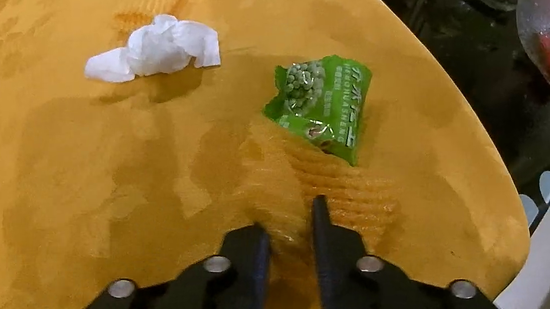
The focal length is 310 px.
[request] Would the gripper, opening to 4 in, be too small for the green snack wrapper?
A) No
B) Yes
[reply] A
[request] Is it left or right that the crumpled white tissue needs to move in order to be horizontally centred in the image?
A) left
B) right
[reply] B
[request] When the crumpled white tissue is moved to the green snack wrapper, is the motion up or down in the image?
A) up
B) down
[reply] B
[request] As the image shows it, is the green snack wrapper left or right of the crumpled white tissue?
A) left
B) right
[reply] B
